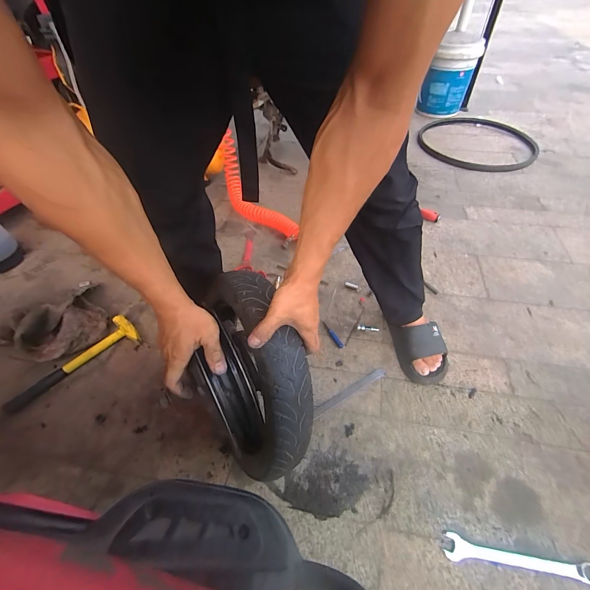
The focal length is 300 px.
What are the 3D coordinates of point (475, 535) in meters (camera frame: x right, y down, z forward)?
(0.322, 0.426, 0.496)

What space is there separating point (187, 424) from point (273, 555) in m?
0.455

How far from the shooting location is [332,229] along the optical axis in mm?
349

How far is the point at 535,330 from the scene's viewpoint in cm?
76.1

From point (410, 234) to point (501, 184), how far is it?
0.916 metres

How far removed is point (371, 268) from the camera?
0.669 metres

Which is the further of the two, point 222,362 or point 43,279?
point 43,279

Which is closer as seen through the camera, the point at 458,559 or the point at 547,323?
the point at 458,559

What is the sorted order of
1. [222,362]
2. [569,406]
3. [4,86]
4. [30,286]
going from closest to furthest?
[4,86] < [222,362] < [569,406] < [30,286]

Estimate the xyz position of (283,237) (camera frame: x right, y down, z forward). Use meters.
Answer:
(-0.035, -0.198, 1.071)

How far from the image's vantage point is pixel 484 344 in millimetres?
750

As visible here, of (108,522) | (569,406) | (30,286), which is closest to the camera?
(108,522)

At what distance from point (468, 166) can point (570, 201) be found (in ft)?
1.321

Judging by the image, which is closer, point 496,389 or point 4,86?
point 4,86

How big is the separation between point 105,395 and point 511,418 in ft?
3.046

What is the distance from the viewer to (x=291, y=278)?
0.379 m

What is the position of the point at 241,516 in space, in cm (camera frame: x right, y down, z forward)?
(-5.2, 21.7, 28.5)

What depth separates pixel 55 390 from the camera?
72.2 centimetres

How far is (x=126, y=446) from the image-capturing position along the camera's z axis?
63.1 cm

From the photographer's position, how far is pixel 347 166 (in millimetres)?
319

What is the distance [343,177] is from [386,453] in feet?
1.780

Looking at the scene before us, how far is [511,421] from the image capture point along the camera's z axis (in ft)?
2.036

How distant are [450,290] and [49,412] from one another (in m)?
1.063
